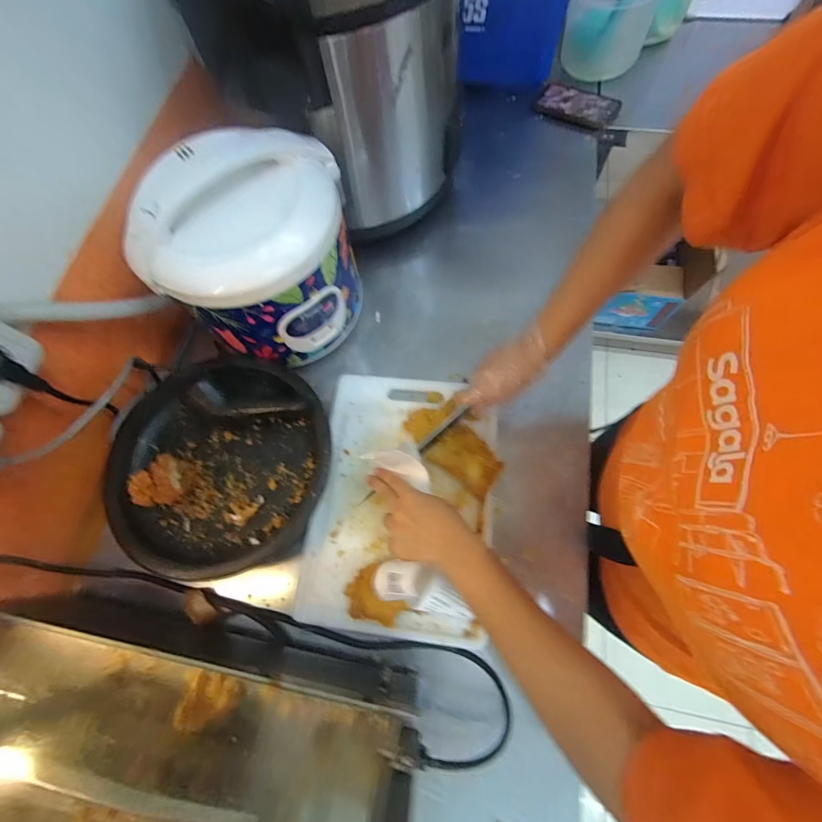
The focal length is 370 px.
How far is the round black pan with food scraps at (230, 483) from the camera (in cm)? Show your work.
Edges: (104, 466), (330, 466)
Physical size ≈ 30.6 cm
Size in the image = 330 − 104 = 226 px
Distance = focal length × physical size / size in the image = 370 × 30.6 / 226 = 50.1 cm
